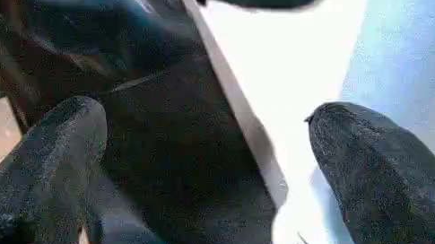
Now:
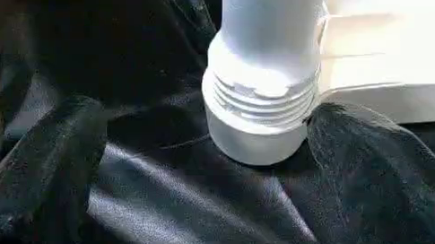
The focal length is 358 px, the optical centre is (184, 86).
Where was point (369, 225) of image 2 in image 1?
on the gripper
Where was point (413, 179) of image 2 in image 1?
on the gripper
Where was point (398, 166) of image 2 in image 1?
on the gripper
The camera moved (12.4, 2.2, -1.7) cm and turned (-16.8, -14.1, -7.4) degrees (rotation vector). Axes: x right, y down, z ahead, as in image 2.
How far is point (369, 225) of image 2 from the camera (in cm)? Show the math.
Match in image 1: it moves with the camera, so can't triangulate
Estimated depth ≈ 7.5 cm
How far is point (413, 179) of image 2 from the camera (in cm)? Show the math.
Match in image 1: it moves with the camera, so can't triangulate
Estimated depth ≈ 6.4 cm
